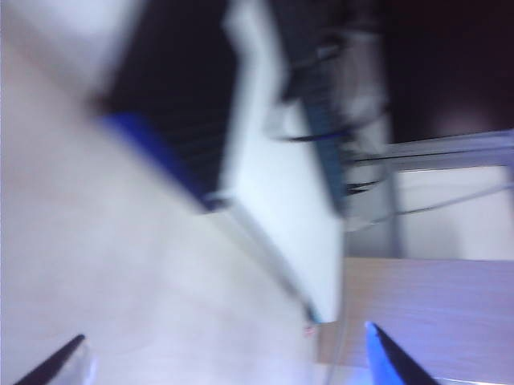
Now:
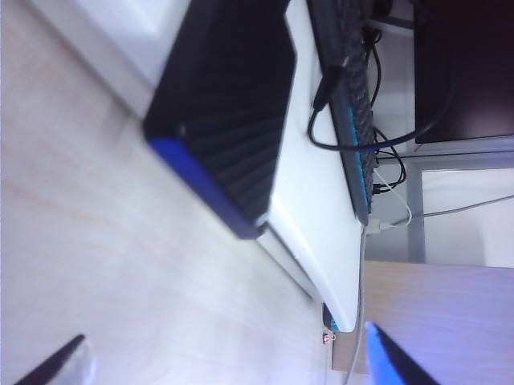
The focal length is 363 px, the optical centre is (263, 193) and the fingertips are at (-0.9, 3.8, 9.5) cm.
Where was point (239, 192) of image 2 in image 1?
[201, 163]
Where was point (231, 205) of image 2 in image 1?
[194, 174]
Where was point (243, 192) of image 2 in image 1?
[205, 164]
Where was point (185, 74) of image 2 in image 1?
[143, 64]
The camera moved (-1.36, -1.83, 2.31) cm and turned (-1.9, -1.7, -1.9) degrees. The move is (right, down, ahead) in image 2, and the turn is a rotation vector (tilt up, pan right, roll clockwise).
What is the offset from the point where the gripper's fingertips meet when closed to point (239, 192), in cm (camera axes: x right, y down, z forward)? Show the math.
In image 1: (201, 163)
Lens distortion: small
Without the rotation = (201, 163) rotated by (1.9, 1.7, 1.9) degrees = (213, 149)
Parallax in y = 149 − 192 = -43 px
Pixels from centre = 149 − 193 = -44 px
Depth = (focal length × move down − pixels from centre × move ahead) ÷ parallax = (363 × (-1.83) − (-44) × 2.31) ÷ (-43) = (-664.29 − (-101.64)) ÷ (-43) = -562.65 ÷ (-43) = 13.1 cm
Right of the camera = (x − centre x) × depth ÷ focal length = (239 − 263) × 13.1 ÷ 363 = -0.9 cm
Down from the camera = (y − centre y) × depth ÷ focal length = (192 − 193) × 13.1 ÷ 363 = 0.0 cm
Offset = (right, down, depth) − fingertips = (-0.9, 0.0, 13.1) − (-0.9, 3.8, 9.5) = (0.0, -3.8, 3.6) cm
If I closed now, would that point be between the fingertips? no
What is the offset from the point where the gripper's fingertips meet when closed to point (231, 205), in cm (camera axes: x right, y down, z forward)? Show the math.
In image 1: (194, 174)
Lens distortion: small
Without the rotation = (194, 174) rotated by (1.9, 1.7, 1.9) degrees = (206, 160)
Parallax in y = 160 − 205 = -45 px
Pixels from centre = 160 − 193 = -33 px
Depth = (focal length × move down − pixels from centre × move ahead) ÷ parallax = (363 × (-1.83) − (-33) × 2.31) ÷ (-45) = (-664.29 − (-76.23)) ÷ (-45) = -588.06 ÷ (-45) = 13.1 cm
Right of the camera = (x − centre x) × depth ÷ focal length = (231 − 263) × 13.1 ÷ 363 = -1.2 cm
Down from the camera = (y − centre y) × depth ÷ focal length = (205 − 193) × 13.1 ÷ 363 = 0.4 cm
Offset = (right, down, depth) − fingertips = (-1.2, 0.4, 13.1) − (-0.9, 3.8, 9.5) = (-0.3, -3.4, 3.6) cm
If I closed now, would that point be between the fingertips? no
